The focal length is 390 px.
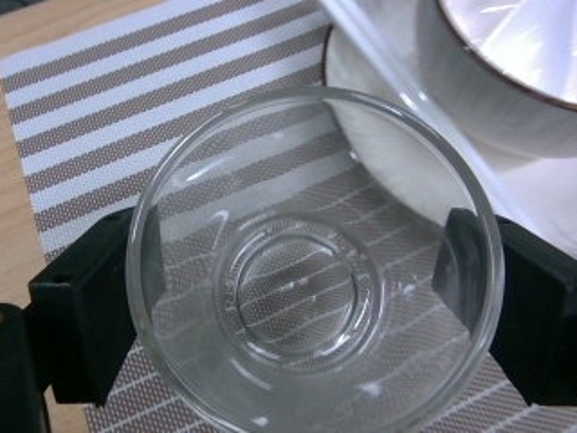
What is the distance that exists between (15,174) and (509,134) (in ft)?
0.780

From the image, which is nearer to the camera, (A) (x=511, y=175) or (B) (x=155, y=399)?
(B) (x=155, y=399)

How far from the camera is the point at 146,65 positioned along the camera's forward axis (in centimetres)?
22.2

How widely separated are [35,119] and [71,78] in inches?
1.25

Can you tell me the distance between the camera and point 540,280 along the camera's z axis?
73 millimetres

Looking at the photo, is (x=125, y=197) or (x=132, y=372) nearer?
(x=132, y=372)

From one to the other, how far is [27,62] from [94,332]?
0.740 ft

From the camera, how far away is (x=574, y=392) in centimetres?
7.3

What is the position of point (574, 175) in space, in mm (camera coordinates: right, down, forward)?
(138, -20, 196)

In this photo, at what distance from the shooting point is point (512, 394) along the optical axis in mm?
171

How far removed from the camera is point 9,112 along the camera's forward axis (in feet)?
0.692

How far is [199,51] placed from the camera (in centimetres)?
22.5

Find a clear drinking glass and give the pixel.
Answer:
[314, 262]

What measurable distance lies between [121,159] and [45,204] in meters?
0.044

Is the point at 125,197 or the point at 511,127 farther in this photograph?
the point at 125,197

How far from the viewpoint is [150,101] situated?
21.3 cm

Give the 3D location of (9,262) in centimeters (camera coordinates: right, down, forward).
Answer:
(-13.7, 2.3, 18.4)

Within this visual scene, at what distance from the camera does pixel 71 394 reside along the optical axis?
0.068 metres
